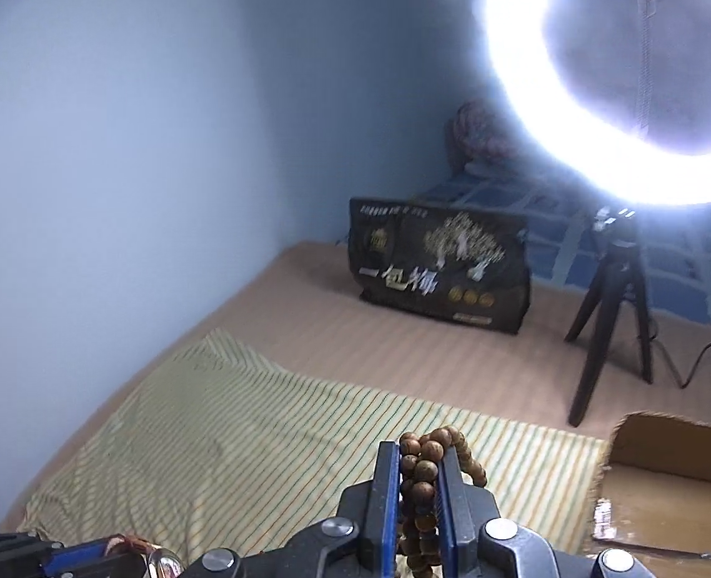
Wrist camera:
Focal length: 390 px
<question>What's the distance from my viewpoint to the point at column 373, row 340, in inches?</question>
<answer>About 18.6 inches.</answer>
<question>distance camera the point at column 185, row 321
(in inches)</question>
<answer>It's roughly 23.1 inches from the lens.</answer>
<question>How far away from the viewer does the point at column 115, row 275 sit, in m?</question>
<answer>Looks like 0.478 meters.</answer>
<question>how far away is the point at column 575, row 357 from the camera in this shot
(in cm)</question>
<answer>About 38.5 centimeters.</answer>
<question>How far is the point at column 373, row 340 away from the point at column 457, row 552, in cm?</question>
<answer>Roughly 41.1 centimeters in a straight line.</answer>
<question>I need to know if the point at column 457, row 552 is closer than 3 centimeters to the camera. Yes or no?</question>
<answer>No</answer>
